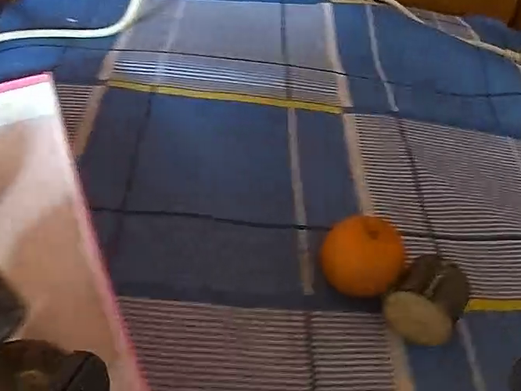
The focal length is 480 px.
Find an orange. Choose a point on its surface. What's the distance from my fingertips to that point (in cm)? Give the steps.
Where the fingertips would meet: at (305, 337), depth ≈ 13.1 cm
Orange: at (361, 255), depth ≈ 21.3 cm
Ahead = object depth − fingertip depth = 21.3 − 13.1 = 8.2 cm
Right of the fingertips ≈ 2.4 cm
Down from the fingertips ≈ -1.6 cm
Straight-line distance = √(ahead² + right² + down²) = √(8.2² + 2.4² + (-1.6)²) = 8.7 cm
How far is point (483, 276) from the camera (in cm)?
25.7
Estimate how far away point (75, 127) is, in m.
0.270
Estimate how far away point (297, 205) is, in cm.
26.7
